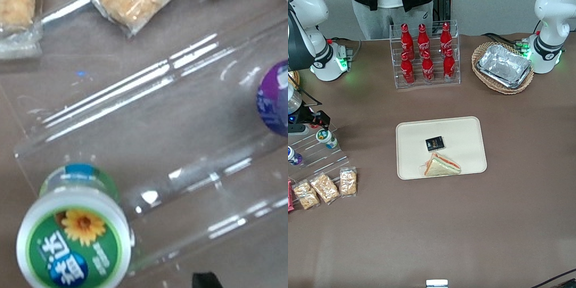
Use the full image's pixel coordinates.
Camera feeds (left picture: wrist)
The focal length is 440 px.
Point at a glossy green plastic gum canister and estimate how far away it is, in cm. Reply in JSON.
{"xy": [74, 246], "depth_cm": 20.5}
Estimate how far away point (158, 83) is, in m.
0.366
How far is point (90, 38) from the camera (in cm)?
36.2
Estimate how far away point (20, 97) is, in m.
0.368
